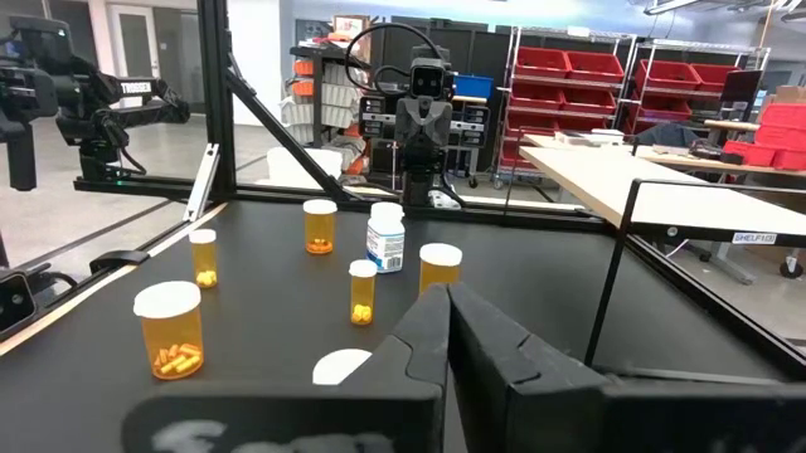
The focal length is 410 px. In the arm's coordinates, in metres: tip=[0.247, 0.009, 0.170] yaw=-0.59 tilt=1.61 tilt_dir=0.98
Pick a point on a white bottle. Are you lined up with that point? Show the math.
White bottle: pixel (387, 239)
Spot straight below the gripper: below the picture
Error right in the picture ≈ -0.025 m
Error up in the picture ≈ 0.384 m
Picture right, in the arm's axes = (cos(yaw), sin(yaw)) = (cos(-0.59), sin(-0.59)) = (0.831, -0.556)
Picture up, in the arm's axes = (-sin(yaw), cos(yaw)) = (0.556, 0.831)
Move = error right * picture right + error up * picture up = -0.025 * (0.831, -0.556) + 0.384 * (0.556, 0.831) = (0.193, 0.333) m
Goal = tip + move = (0.247, 0.009) + (0.193, 0.333) = (0.440, 0.342) m
Length of the move = sqrt(0.193^2 + 0.333^2) = 0.385 m
Lined up (within 0.02 m)? 0.385 >= 0.02, so no
